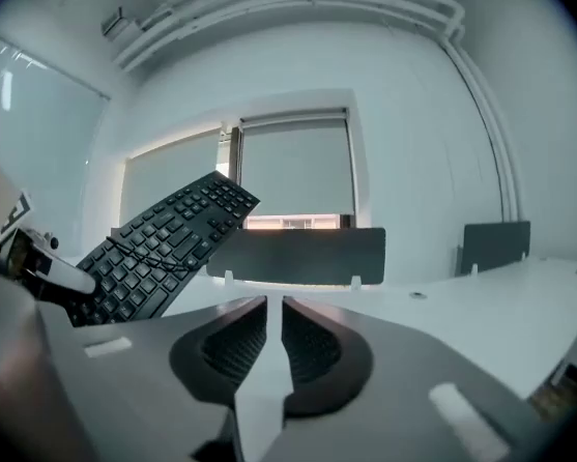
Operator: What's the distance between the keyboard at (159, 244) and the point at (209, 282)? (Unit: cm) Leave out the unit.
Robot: 56.7
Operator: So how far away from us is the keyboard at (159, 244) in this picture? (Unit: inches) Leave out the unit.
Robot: 6.5
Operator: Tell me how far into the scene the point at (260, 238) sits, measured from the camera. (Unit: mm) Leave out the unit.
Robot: 634
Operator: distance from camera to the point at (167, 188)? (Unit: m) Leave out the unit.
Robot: 0.945
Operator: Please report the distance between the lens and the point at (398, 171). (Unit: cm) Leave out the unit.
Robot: 61.2
